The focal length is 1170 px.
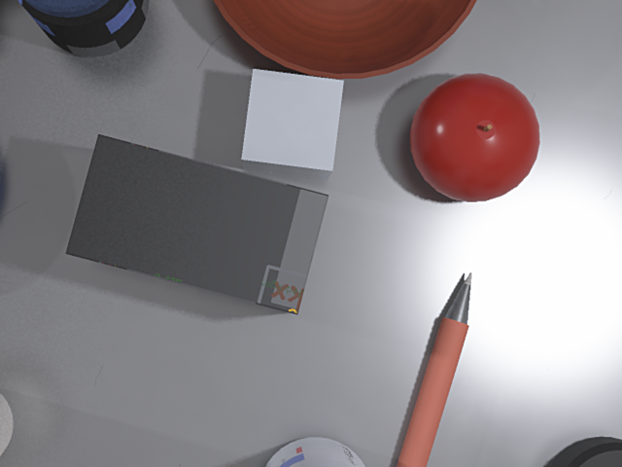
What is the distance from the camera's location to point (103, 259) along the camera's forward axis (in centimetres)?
59.8

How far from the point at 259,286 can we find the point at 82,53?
180mm

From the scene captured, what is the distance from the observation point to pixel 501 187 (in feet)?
2.10

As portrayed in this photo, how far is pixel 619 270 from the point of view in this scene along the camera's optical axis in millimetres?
691

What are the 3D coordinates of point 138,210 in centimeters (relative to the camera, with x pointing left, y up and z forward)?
(8.9, 1.2, 60.0)

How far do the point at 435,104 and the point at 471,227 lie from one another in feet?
0.29

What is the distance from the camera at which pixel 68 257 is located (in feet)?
2.23

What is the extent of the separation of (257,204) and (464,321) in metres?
0.15

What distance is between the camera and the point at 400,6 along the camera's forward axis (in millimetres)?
687

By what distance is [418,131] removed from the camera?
0.64 meters

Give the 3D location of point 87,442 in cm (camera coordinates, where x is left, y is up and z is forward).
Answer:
(12.9, -12.0, 67.3)

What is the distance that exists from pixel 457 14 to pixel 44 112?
24.5 cm

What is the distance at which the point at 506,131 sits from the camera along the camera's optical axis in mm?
626

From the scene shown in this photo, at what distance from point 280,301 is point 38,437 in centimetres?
17.8

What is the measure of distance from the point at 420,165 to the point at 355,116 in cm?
6.1

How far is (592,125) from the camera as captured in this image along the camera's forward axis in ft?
2.28

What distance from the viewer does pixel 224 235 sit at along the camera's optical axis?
1.974 ft

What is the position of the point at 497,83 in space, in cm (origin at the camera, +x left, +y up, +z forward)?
(-10.1, 8.2, 63.8)
